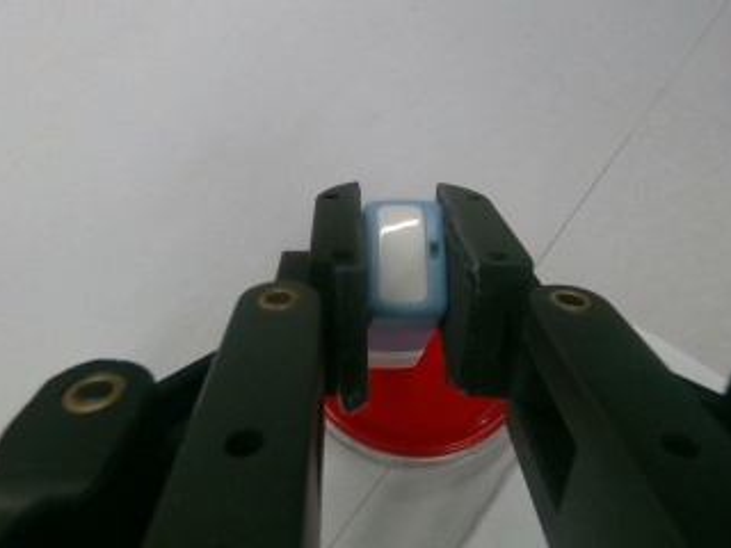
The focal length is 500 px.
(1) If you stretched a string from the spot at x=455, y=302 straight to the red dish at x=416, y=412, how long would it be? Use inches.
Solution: 2.4 inches
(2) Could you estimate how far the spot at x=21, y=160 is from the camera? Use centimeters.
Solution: 20.2 centimeters
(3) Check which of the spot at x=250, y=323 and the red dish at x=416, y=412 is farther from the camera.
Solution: The red dish at x=416, y=412
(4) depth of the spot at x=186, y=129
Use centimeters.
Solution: 20.5 centimeters
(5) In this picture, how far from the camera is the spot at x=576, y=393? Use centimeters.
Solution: 6.3 centimeters
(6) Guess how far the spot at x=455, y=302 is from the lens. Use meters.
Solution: 0.095 meters
